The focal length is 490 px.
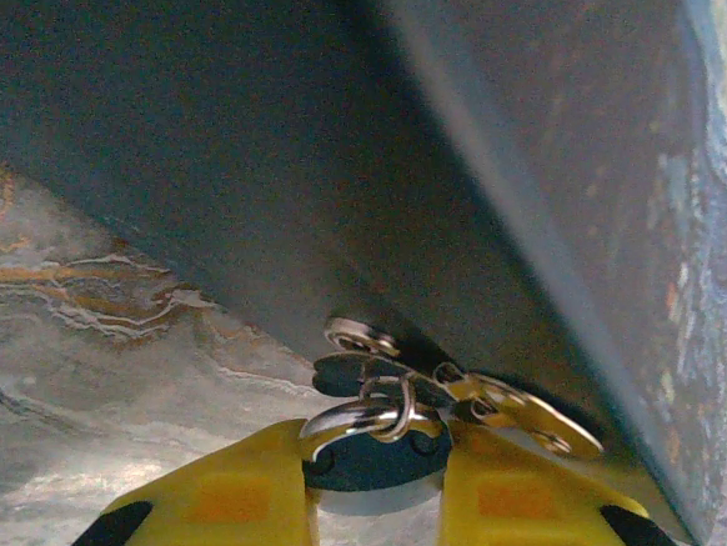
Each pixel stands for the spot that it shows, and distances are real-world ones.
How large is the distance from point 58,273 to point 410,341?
0.209ft

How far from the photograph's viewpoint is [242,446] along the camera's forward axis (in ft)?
0.261

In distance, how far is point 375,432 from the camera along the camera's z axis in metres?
0.082

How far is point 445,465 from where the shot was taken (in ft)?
0.249

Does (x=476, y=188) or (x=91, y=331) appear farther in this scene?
(x=91, y=331)

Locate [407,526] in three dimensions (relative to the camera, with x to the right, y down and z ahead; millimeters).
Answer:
(17, 95, 184)

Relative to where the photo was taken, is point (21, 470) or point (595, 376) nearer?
point (595, 376)

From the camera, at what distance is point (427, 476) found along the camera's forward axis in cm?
7.6

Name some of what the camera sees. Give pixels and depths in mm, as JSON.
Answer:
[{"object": "padlock", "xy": [361, 459], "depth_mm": 84}]

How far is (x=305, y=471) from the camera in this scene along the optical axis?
0.074m

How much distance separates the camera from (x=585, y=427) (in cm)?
6.5

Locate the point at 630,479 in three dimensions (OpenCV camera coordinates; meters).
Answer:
(0.039, 0.030, 0.071)

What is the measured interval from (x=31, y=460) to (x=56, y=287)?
0.032 metres

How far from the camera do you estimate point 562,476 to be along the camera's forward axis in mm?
69

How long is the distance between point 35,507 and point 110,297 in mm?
41

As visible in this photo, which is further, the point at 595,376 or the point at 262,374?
the point at 262,374

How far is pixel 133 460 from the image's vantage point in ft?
0.337

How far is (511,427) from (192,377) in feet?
0.229
